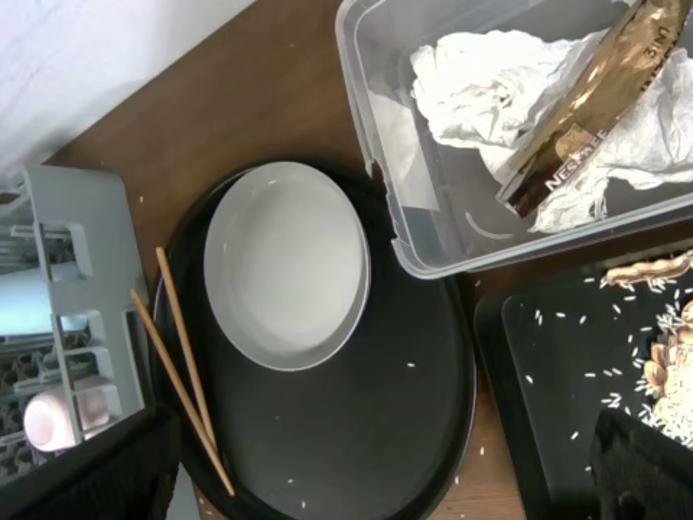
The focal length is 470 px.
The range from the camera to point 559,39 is 31 cm.
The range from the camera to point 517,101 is 32 cm.
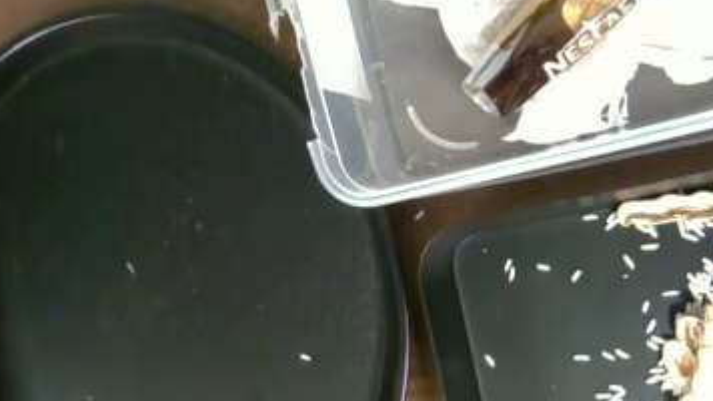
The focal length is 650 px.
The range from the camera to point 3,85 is 40 cm.
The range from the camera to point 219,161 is 36 cm.
